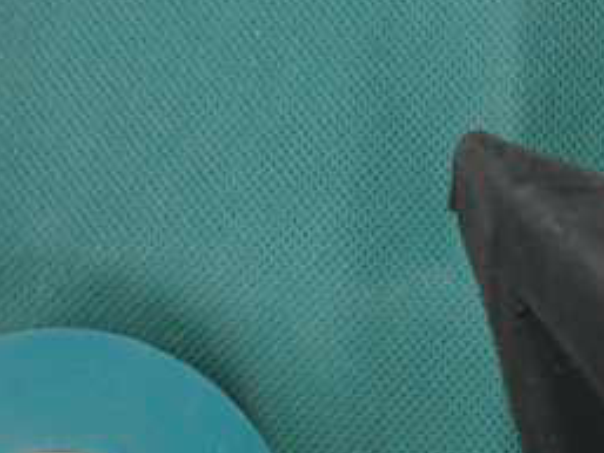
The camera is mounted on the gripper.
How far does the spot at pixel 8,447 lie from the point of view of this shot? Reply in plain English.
Depth: 22.1 centimeters.
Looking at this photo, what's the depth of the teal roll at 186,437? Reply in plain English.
The depth is 22.4 centimeters.
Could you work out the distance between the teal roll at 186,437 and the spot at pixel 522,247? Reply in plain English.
I get 9.8 centimeters.
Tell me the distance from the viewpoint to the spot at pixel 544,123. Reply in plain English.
25.0 centimeters or so.
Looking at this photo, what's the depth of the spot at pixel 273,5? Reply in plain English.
The depth is 24.7 centimeters.
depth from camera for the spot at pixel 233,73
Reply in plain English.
24.6 centimeters, roughly.
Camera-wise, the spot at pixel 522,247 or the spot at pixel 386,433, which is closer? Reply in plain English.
The spot at pixel 522,247.
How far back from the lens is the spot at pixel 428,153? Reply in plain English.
That's 24.8 centimeters.
